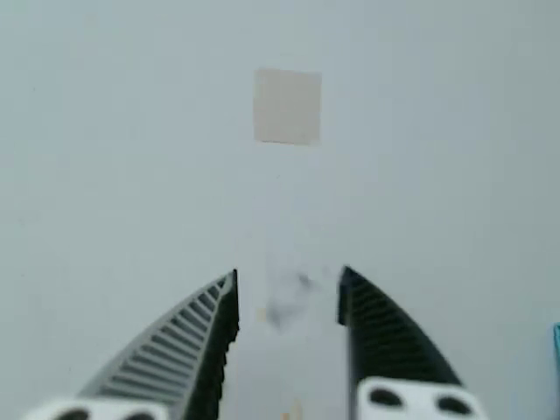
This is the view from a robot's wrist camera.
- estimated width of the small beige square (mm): 54
